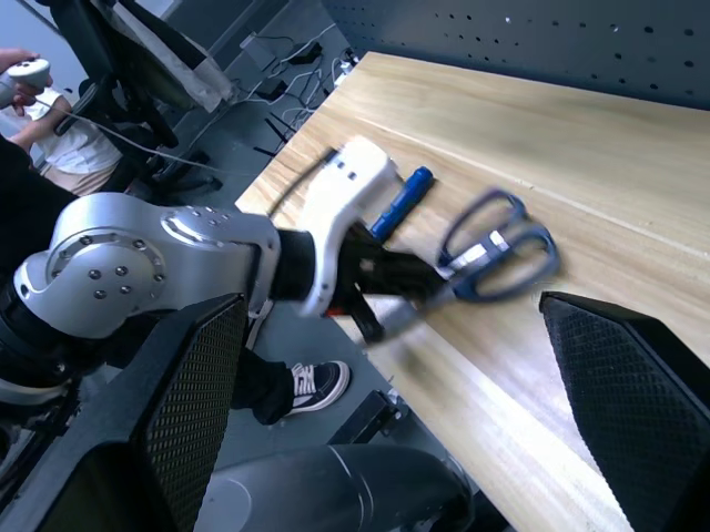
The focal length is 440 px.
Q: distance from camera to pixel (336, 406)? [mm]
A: 1096 mm
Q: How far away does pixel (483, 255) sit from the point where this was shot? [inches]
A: 12.8 in
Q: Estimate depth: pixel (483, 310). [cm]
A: 31.3 cm
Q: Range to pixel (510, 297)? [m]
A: 0.306 m
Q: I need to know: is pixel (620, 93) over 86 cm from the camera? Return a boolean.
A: false
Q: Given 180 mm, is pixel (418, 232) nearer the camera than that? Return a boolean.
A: false
